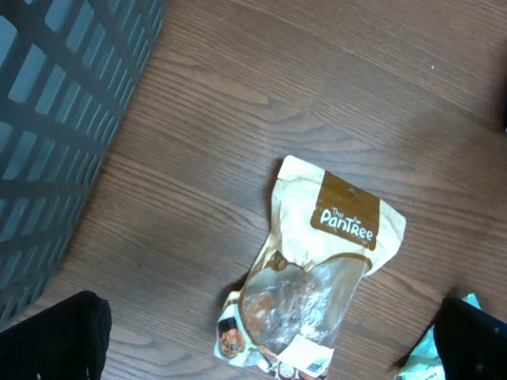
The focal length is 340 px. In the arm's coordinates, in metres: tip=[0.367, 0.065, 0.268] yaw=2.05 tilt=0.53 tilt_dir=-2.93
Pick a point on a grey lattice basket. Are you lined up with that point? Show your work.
Grey lattice basket: at (39, 59)
Going straight down, the gripper lands at: (229, 235)
Gap right in the image: about -0.099 m
Gap up in the image: about 0.100 m
Image right, in the arm's axes = (cos(yaw), sin(yaw)) = (cos(2.05), sin(2.05)) = (-0.461, 0.887)
Image up, in the arm's axes = (-sin(yaw), cos(yaw)) = (-0.887, -0.461)
Move = gap right * image right + gap up * image up = -0.099 * (-0.461, 0.887) + 0.100 * (-0.887, -0.461) = (-0.043, -0.134) m
New position = tip + move = (0.367, 0.065) + (-0.043, -0.134) = (0.324, -0.069) m
Length of the move = sqrt((-0.043)^2 + (-0.134)^2) = 0.141 m
Lined up (within 0.02 m)? 0.141 >= 0.02, so no
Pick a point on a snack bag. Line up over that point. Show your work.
Snack bag: at (337, 228)
Going straight down, the gripper lands at: (229, 235)
Gap right in the image: about 0.102 m
Gap up in the image: about 0.011 m
Image right, in the arm's axes = (cos(yaw), sin(yaw)) = (cos(2.05), sin(2.05)) = (-0.461, 0.887)
Image up, in the arm's axes = (-sin(yaw), cos(yaw)) = (-0.887, -0.461)
Move = gap right * image right + gap up * image up = 0.102 * (-0.461, 0.887) + 0.011 * (-0.887, -0.461) = (-0.057, 0.085) m
New position = tip + move = (0.367, 0.065) + (-0.057, 0.085) = (0.310, 0.150) m
Length of the move = sqrt((-0.057)^2 + 0.085^2) = 0.102 m
Lined up before moving (within 0.02 m)? 0.102 >= 0.02, so no
